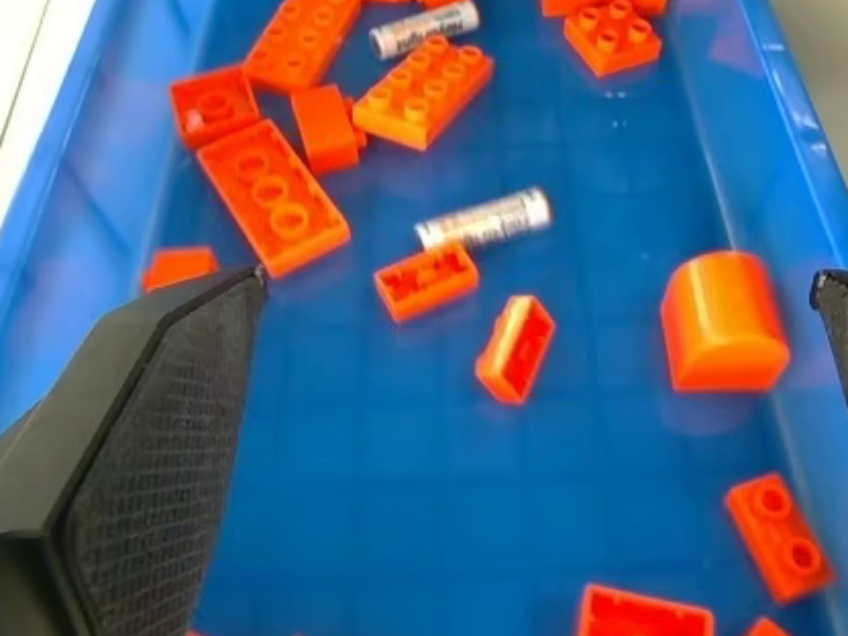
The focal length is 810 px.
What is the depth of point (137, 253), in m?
0.265
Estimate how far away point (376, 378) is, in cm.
24.8
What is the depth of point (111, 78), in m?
0.260
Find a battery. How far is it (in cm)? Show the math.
Position in the image: (514, 215)
Edges: (422, 244), (548, 204)
Apparent span = √((548 - 422)² + (244 - 204)²) = 132 px
Real span ≈ 4.6 cm
Distance from the camera = focal length · real span / apparent span = 810 · 4.6 / 132 = 28.2 cm
